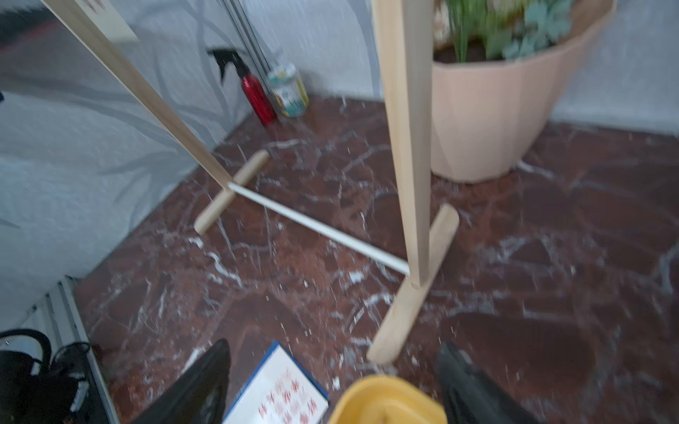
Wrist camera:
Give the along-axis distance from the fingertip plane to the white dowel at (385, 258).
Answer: 20.4 cm
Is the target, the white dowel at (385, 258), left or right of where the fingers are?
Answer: right
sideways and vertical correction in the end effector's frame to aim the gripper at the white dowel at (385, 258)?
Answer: right by 7.1 cm, then down by 10.9 cm
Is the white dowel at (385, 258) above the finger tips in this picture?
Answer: yes
